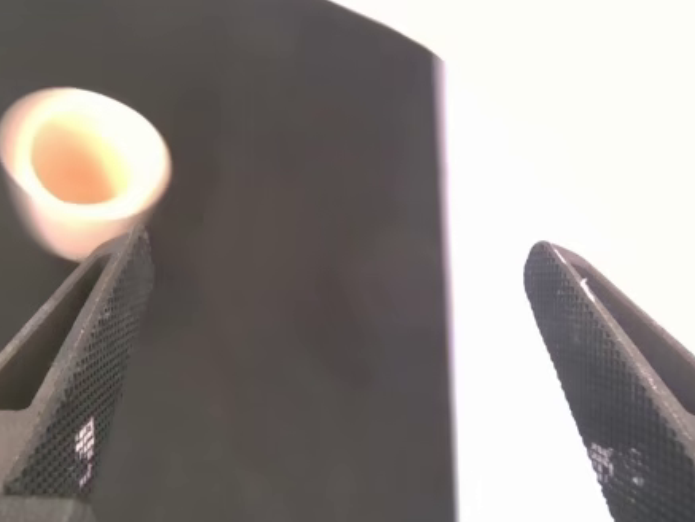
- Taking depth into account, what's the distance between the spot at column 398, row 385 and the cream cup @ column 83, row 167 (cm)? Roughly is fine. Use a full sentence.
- A straight line from the spot at column 398, row 385 to the cream cup @ column 83, row 167 would be 30 cm long.
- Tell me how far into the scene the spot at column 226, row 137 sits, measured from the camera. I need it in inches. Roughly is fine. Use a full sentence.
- In this image, the depth of the spot at column 226, row 137 is roughly 18 in.
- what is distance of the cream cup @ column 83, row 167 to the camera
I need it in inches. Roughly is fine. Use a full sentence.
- The cream cup @ column 83, row 167 sits 13 in from the camera.
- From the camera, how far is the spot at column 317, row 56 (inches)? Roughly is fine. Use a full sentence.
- Relative to the camera, the spot at column 317, row 56 sits at a depth of 21 in.
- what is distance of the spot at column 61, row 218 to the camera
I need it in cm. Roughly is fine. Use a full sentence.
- Seen from the camera, the spot at column 61, row 218 lies at a depth of 27 cm.
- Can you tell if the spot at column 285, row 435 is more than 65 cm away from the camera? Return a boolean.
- false
